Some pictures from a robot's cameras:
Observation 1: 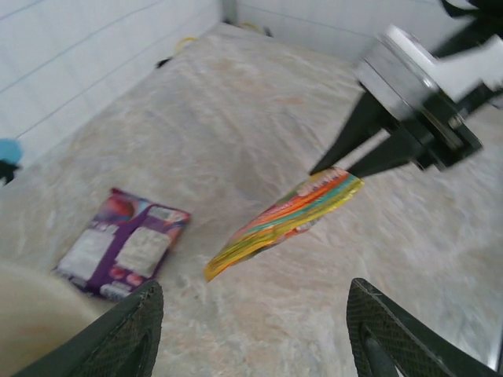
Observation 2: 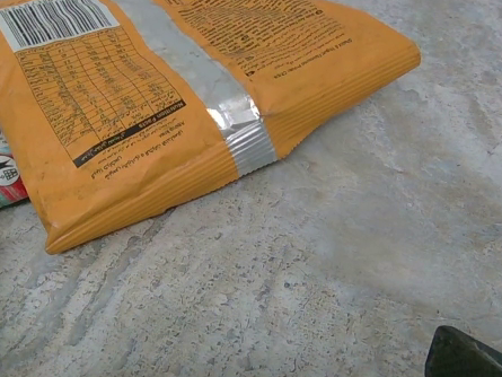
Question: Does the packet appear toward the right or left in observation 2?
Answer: left

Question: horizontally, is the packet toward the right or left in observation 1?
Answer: right

